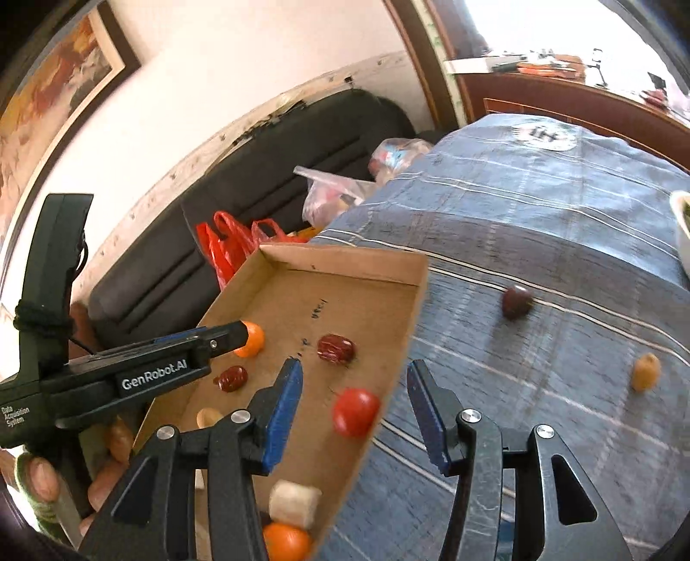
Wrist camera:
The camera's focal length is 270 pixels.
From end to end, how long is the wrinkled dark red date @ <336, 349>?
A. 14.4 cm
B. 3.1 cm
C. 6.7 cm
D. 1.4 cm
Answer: B
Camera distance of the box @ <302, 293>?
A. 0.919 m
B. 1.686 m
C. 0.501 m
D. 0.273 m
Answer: D
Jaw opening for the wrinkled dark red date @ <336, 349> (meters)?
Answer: 0.022 m
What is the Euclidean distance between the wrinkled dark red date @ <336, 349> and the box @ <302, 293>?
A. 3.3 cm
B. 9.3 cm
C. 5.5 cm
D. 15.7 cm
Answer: B
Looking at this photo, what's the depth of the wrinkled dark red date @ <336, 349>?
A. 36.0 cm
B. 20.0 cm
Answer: B
